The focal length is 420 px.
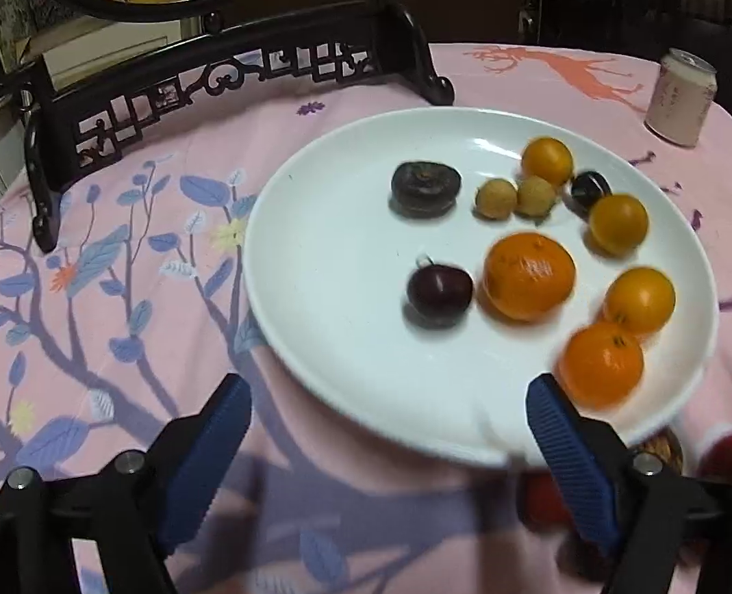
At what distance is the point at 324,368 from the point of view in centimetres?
16.6

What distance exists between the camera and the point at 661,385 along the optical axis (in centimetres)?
14.9

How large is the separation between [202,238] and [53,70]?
3.818ft

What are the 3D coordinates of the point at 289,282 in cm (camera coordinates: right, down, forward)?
(-3.7, -0.7, 20.3)

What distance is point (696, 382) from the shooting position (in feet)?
0.442

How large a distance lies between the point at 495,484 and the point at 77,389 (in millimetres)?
215

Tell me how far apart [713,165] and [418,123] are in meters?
0.305

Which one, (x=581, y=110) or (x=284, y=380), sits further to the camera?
(x=581, y=110)

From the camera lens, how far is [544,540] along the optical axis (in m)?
0.137

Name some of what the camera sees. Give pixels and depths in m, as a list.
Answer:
- white plate (333, 324): 0.199 m
- dark plum (438, 293): 0.182 m
- big mandarin (527, 276): 0.177 m
- pale drink can (679, 106): 0.291 m
- black carved stand (223, 57): 0.306 m

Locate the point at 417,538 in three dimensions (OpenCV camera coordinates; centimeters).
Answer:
(1.9, 9.5, 14.4)

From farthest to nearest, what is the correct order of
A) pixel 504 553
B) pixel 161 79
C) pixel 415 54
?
pixel 415 54
pixel 161 79
pixel 504 553

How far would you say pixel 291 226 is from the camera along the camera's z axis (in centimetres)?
22.6

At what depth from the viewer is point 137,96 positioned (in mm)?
294

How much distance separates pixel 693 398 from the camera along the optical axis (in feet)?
0.542

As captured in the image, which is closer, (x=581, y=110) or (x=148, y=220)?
(x=148, y=220)

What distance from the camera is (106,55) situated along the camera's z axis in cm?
84.3

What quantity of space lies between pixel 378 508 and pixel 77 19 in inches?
52.37
